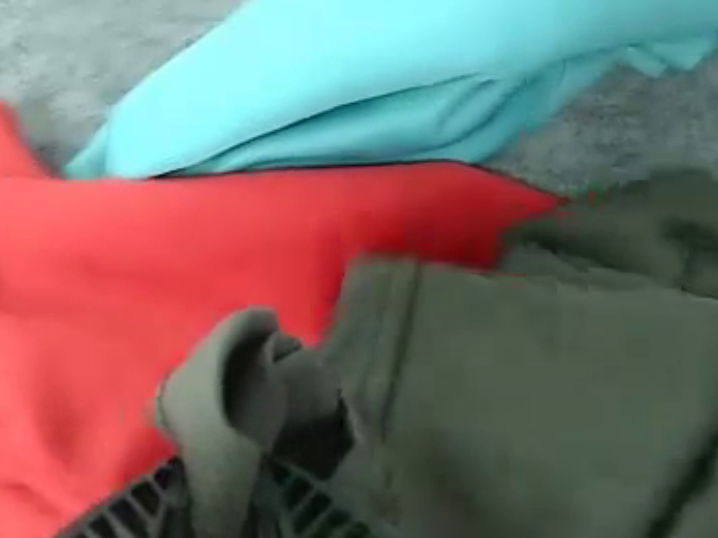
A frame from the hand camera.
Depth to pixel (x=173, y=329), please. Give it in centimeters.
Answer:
Close to 21.7 centimeters.
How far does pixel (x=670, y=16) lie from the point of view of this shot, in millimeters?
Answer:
I'd say 213 millimeters.
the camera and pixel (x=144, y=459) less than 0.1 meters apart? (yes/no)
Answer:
No
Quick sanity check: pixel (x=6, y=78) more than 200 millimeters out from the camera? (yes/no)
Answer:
Yes
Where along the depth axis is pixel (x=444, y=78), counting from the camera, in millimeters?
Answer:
Looks like 210 millimeters.
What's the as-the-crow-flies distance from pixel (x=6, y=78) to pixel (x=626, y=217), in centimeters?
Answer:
Roughly 19.3 centimeters in a straight line.
